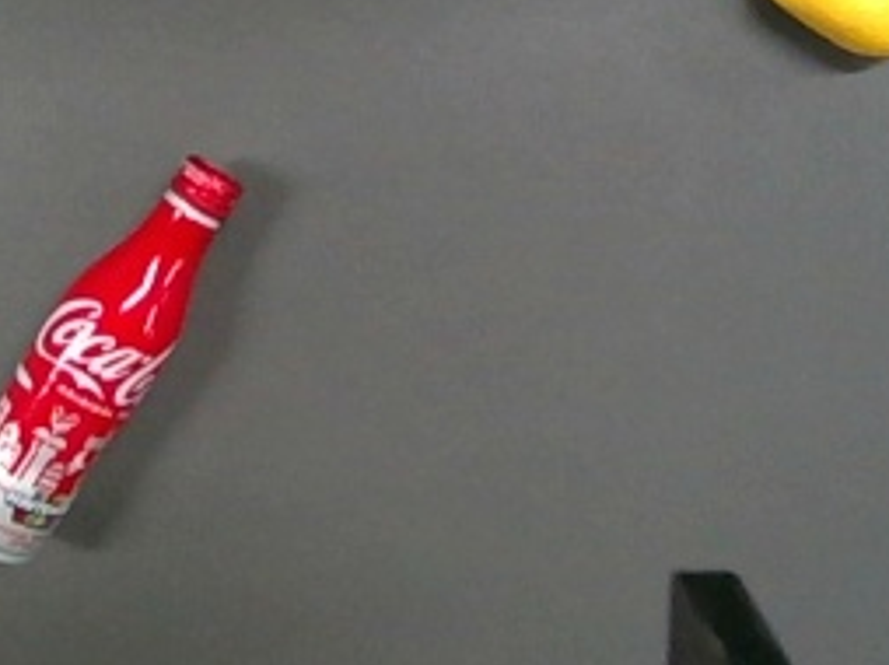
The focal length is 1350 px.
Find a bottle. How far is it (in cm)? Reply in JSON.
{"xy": [85, 369], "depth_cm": 55.6}
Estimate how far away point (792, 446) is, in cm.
59.3
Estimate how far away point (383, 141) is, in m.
0.599
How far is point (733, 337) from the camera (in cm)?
59.3
